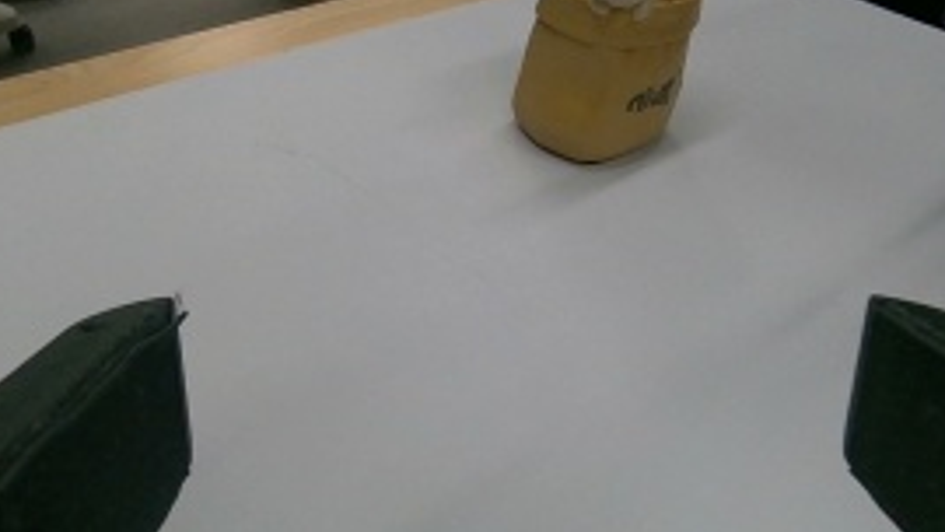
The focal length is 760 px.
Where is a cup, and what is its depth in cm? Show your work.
Pixel: (607, 61)
Edge pixels: (534, 25), (683, 64)
Apparent span = sqrt((683 - 534)^2 + (64 - 25)^2) = 154 px
Actual span: about 7.2 cm
Depth = focal length * actual span / apparent span = 760 * 7.2 / 154 = 35.5 cm
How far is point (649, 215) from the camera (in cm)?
34.4
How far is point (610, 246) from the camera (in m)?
0.326
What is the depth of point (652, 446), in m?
0.249
